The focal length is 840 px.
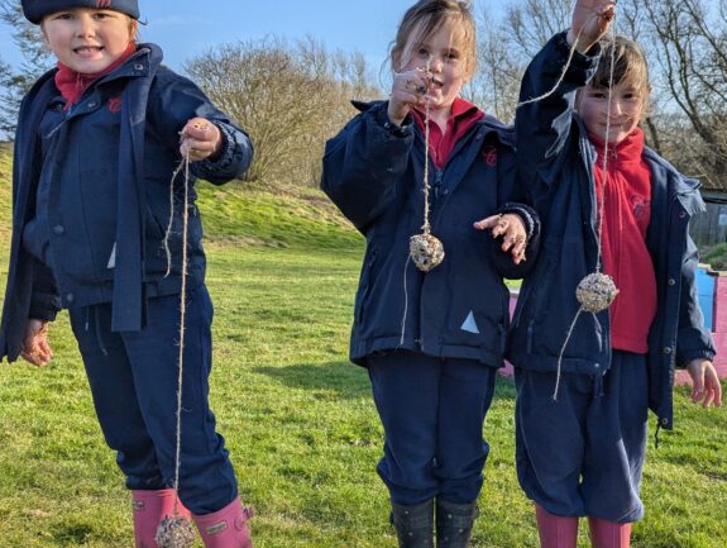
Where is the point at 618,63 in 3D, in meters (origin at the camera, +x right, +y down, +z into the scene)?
(0.78, -0.64, 2.46)

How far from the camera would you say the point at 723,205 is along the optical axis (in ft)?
56.3

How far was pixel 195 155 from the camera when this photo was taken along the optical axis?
7.44 ft

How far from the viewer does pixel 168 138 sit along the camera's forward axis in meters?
2.42

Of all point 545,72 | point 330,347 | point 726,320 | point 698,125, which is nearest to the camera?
point 545,72

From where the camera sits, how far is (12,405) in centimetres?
524

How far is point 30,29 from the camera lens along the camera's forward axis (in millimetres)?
22575

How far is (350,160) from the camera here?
2370mm

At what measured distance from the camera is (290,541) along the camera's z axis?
3.24m

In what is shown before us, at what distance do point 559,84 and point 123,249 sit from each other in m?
1.26

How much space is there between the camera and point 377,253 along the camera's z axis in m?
2.52

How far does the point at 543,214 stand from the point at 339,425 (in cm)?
278

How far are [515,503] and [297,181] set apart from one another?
27108mm

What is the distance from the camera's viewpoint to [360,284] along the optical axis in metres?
2.63

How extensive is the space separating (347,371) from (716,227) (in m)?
13.1

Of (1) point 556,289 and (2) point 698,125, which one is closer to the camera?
(1) point 556,289

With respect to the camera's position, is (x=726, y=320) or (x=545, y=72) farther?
(x=726, y=320)

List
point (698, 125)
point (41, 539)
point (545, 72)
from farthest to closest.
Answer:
point (698, 125) > point (41, 539) > point (545, 72)

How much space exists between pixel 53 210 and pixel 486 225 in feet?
3.90

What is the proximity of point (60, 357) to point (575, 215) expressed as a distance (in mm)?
5267

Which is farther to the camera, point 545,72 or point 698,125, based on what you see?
point 698,125

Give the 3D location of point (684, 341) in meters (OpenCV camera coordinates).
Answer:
(0.99, 0.21, 2.47)

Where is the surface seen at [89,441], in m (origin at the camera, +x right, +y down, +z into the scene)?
(-1.37, 0.84, 4.50)
